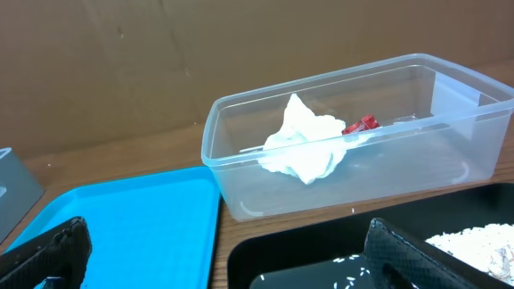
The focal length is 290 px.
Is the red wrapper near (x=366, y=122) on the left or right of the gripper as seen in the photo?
right
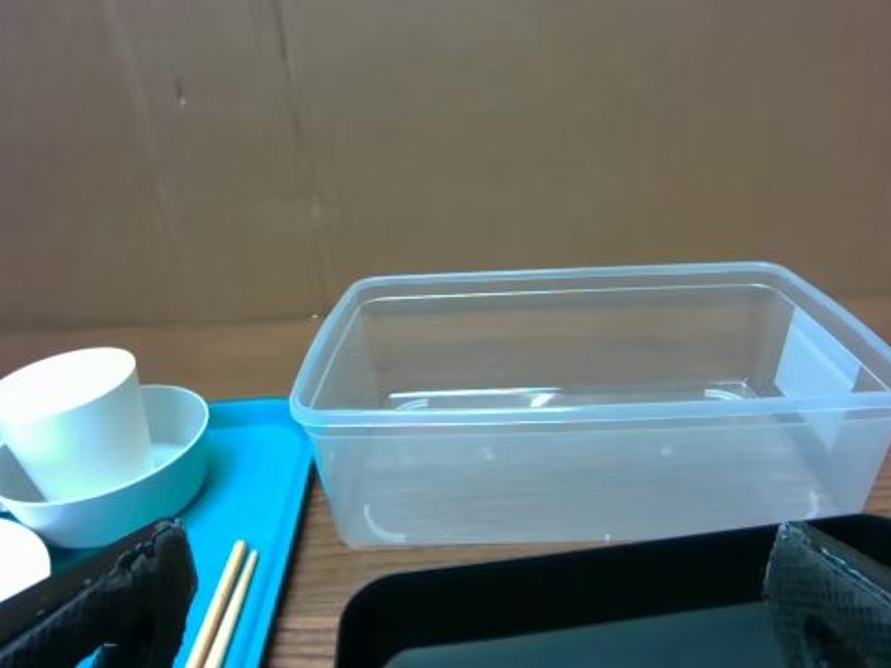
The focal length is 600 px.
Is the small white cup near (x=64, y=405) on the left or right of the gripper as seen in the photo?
left
